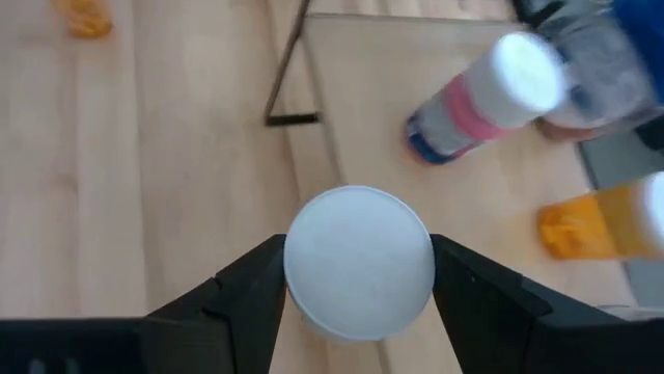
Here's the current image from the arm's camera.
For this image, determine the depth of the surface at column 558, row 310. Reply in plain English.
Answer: From where the picture was taken, the surface at column 558, row 310 is about 2.4 inches away.
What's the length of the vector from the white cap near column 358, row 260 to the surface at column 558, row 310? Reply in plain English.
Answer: Going straight from the white cap near column 358, row 260 to the surface at column 558, row 310 covers 1.9 inches.
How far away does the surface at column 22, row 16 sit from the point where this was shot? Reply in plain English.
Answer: The surface at column 22, row 16 sits 11.5 inches from the camera.
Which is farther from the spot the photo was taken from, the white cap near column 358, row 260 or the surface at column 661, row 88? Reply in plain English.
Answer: Comparing the white cap near column 358, row 260 with the surface at column 661, row 88, the object at greater depth is the surface at column 661, row 88.
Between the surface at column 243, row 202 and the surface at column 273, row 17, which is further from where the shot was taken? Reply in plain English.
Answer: In terms of distance to the camera, between the surface at column 273, row 17 and the surface at column 243, row 202 the larger belongs to the surface at column 273, row 17.
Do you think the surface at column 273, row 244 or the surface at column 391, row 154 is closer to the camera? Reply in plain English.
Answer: Measured from the camera, the closer of the surface at column 273, row 244 and the surface at column 391, row 154 is the surface at column 273, row 244.
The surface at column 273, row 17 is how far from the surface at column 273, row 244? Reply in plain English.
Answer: The distance of the surface at column 273, row 244 from the surface at column 273, row 17 is about 13.9 inches.
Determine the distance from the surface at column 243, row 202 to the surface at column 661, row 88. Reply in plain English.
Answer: The surface at column 243, row 202 and the surface at column 661, row 88 are 11.9 inches apart.
